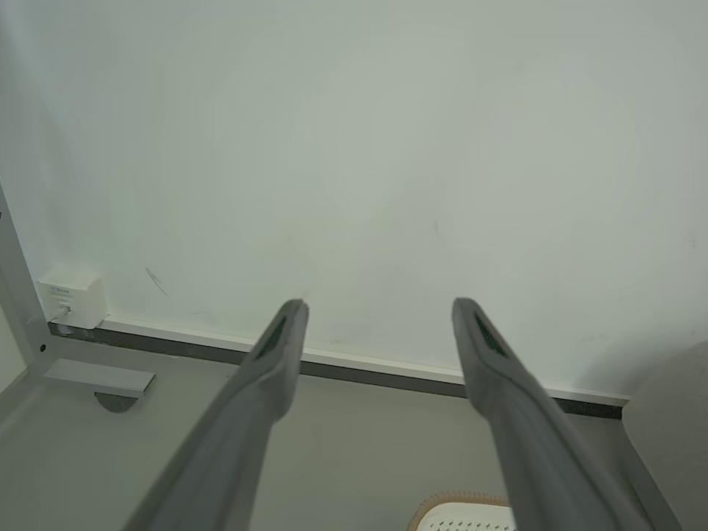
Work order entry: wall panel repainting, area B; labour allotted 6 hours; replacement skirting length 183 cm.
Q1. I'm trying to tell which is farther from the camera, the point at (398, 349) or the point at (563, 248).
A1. The point at (398, 349) is more distant.

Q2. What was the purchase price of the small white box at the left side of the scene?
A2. The photograph does not allow the price of the box to be determined.

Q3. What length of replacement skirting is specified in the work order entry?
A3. 183 cm.

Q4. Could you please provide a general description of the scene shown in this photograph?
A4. Two grey gripper fingers extend into the view from the bottom, in front of a plain, pale wall and a grey surface. A small white box with a cable is on the left, and a rounded grey shape is at the right edge. Part of a white object with small holes and a tan rim is visible at the bottom.

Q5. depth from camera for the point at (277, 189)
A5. 0.576 m.

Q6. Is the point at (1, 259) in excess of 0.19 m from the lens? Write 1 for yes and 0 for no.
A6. 1

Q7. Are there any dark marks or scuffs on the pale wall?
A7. Yes, there are.

